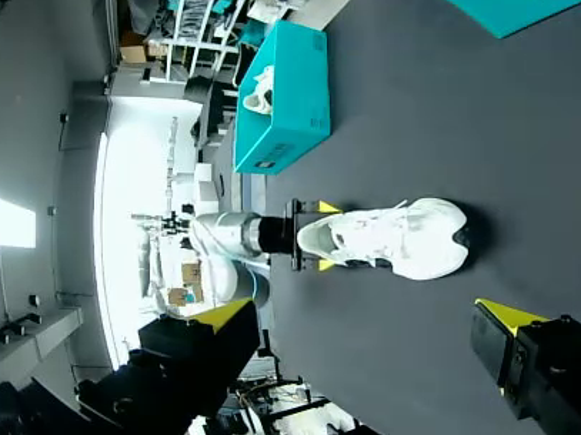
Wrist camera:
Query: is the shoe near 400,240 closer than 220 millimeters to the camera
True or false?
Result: false
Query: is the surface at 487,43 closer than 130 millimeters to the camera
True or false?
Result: false
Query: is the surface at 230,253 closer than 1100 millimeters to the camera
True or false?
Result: true
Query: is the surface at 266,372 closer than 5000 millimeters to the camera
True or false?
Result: true
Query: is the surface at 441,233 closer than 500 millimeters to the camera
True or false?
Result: true
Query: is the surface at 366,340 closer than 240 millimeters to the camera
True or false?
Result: false
